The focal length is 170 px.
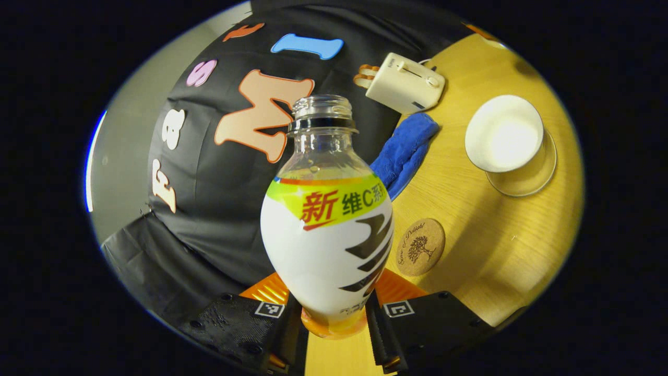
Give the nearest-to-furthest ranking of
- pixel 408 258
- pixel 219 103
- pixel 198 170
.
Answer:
pixel 408 258
pixel 219 103
pixel 198 170

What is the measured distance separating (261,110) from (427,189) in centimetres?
64.9

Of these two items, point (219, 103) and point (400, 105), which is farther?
point (219, 103)

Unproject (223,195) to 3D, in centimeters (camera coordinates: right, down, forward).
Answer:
(-56.7, 2.0, 69.3)

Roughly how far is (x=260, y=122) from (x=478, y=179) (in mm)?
695

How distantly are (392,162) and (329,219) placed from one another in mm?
401

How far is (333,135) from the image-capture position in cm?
8.1

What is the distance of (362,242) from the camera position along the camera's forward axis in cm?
6.7

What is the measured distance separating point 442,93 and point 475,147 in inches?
14.86

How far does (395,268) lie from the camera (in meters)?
0.249

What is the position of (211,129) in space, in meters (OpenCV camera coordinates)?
(-0.583, -0.327, 0.564)

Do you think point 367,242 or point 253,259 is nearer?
point 367,242

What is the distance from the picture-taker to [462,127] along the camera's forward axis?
22.3 centimetres

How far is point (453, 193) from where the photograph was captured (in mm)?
207

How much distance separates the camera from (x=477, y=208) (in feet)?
0.487

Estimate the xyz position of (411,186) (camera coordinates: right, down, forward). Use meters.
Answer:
(0.165, -0.013, 0.347)

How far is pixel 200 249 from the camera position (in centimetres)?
71.7

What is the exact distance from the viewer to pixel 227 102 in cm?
52.3

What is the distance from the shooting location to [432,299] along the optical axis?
0.064 metres

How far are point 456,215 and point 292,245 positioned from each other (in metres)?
0.212

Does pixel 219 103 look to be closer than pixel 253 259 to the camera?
Yes

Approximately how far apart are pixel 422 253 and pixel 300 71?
2.525 feet

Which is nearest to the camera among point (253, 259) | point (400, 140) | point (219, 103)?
point (400, 140)
